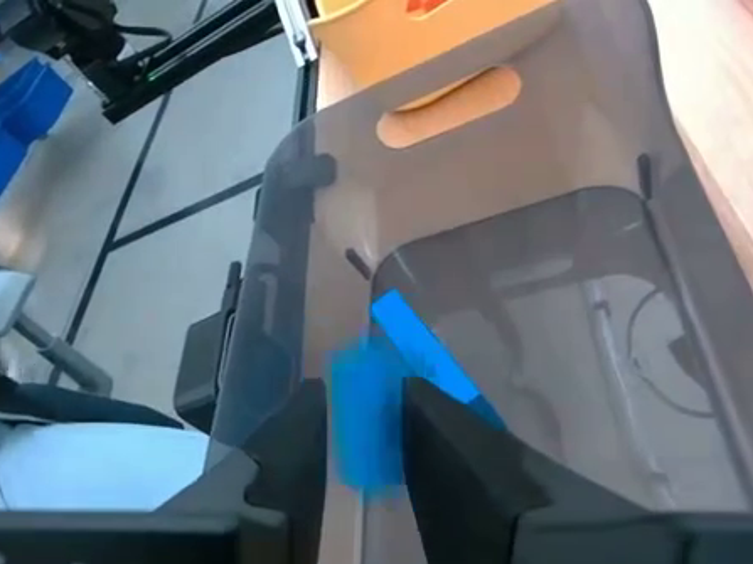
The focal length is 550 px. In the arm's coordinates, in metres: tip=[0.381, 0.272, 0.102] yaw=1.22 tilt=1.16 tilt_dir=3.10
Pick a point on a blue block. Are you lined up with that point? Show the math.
Blue block: at (359, 420)
Where the gripper would land if it went straight down: (520, 531)
Offset right in the image ~ 0.004 m
Offset up in the image ~ -0.009 m, after correcting for the viewing angle (in raw pixels, the point is above the landing spot)
Image right, in the arm's axes = (cos(yaw), sin(yaw)) = (cos(1.22), sin(1.22)) = (0.344, 0.939)
Image up, in the arm's axes = (-sin(yaw), cos(yaw)) = (-0.939, 0.344)
Move = offset right * image right + offset up * image up = 0.004 * (0.344, 0.939) + (-0.009) * (-0.939, 0.344) = (0.010, 0.001) m
Target = tip + move = (0.381, 0.272) + (0.010, 0.001) = (0.391, 0.273) m
Length of the move = sqrt(0.010**2 + 0.001**2) = 0.010 m
Lined up (within 0.02 m)? 0.010 < 0.02, so yes
